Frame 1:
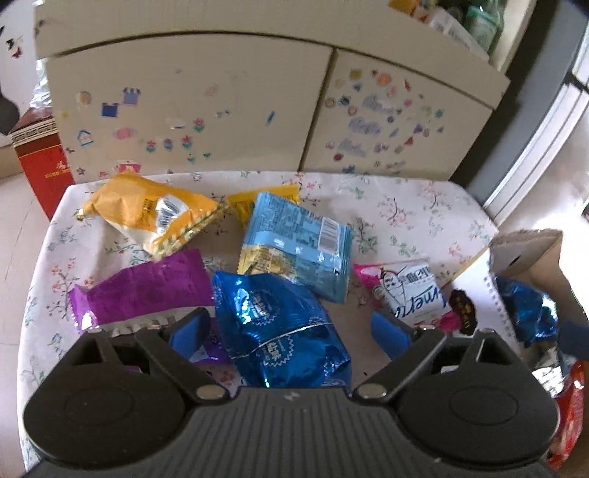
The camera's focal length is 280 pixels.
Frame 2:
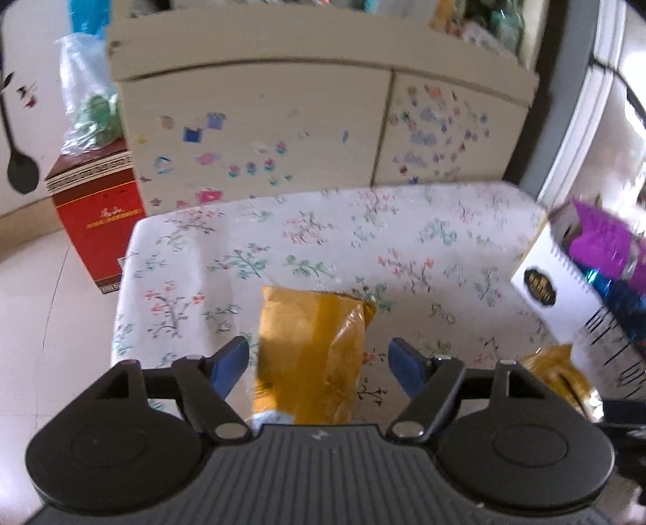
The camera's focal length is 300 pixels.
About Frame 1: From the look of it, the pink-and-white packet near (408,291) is 18.7 centimeters from the camera.
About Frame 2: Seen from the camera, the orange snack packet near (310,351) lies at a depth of 12.2 centimeters.
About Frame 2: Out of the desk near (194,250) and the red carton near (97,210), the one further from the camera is the red carton.
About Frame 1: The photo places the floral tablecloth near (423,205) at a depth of 32.0 centimeters.
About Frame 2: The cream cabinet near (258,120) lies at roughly 25.6 centimeters from the camera.
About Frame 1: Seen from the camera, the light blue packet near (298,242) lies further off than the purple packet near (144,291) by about 5.3 centimeters.
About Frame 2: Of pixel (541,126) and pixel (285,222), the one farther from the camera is pixel (541,126).
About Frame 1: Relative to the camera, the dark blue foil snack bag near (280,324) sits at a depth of 12.1 centimeters.
